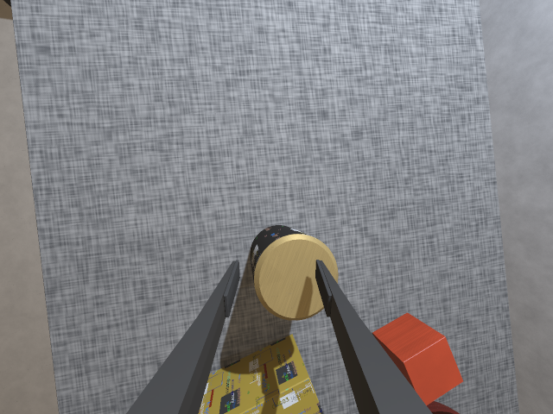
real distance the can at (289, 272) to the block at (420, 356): 0.21 meters.
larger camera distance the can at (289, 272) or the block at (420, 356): The block.
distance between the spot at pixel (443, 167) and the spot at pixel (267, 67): 0.30 meters.
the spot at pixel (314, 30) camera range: 0.30 meters.
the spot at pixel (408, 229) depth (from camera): 0.32 meters.
